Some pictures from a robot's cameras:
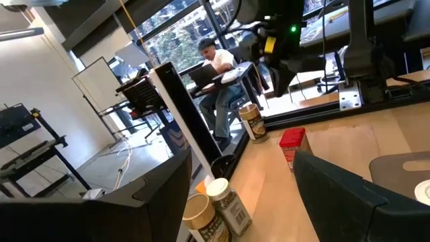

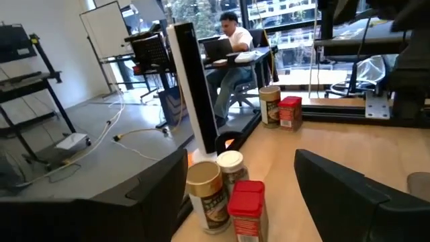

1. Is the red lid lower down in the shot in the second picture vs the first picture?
yes
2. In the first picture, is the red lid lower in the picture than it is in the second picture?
no
